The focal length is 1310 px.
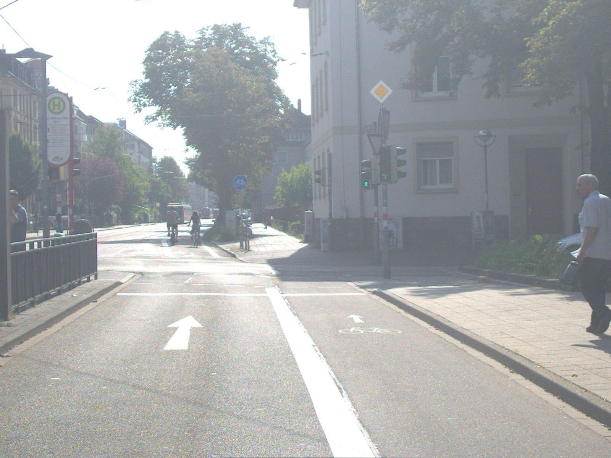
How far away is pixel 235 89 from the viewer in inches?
2873

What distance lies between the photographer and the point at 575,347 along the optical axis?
533 inches

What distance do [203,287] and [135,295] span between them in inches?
128

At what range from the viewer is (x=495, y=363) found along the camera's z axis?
42.9 ft

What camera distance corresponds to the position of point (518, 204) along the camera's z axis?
1643 inches

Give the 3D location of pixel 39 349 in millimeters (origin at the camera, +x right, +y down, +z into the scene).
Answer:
(-2967, 1336, 14572)

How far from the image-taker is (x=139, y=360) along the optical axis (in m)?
13.4

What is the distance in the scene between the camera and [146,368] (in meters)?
12.7

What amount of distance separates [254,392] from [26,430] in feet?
7.90

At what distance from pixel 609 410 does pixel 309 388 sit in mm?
2710

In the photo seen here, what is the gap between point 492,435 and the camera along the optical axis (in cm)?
904

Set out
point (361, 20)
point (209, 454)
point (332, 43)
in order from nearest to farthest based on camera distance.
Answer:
point (209, 454) → point (361, 20) → point (332, 43)

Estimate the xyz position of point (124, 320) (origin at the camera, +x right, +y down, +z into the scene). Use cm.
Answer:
(-256, 129, 1850)

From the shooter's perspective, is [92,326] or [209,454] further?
[92,326]

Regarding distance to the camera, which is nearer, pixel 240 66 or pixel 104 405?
pixel 104 405

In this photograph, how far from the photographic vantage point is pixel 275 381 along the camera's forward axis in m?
11.8

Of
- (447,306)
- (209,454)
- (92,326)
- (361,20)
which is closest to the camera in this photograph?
(209,454)

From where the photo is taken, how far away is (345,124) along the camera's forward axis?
143ft

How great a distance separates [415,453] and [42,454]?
2.37m

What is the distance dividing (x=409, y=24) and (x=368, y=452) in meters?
31.0

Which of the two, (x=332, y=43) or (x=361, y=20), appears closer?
(x=361, y=20)

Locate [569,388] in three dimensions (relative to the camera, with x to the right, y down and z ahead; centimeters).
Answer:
(217, 131, 1079)

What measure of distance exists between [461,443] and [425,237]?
3440 centimetres
